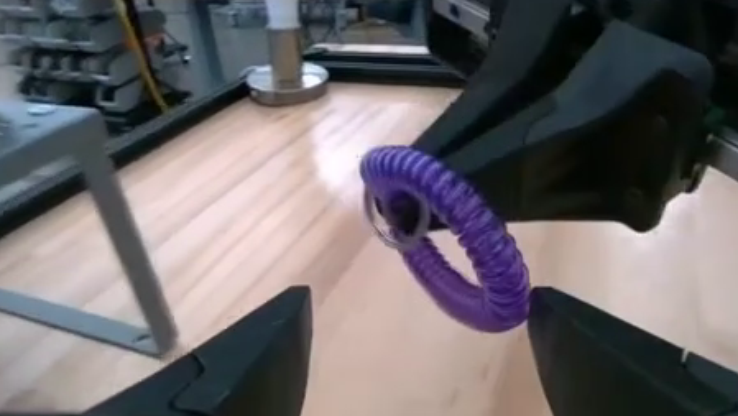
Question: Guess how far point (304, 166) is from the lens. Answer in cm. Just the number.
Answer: 48.0

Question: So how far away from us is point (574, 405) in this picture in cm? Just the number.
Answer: 8.6

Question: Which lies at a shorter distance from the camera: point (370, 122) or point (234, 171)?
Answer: point (234, 171)

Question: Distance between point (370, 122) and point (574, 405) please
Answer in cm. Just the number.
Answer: 49.0

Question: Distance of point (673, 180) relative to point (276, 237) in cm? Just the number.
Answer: 28.3

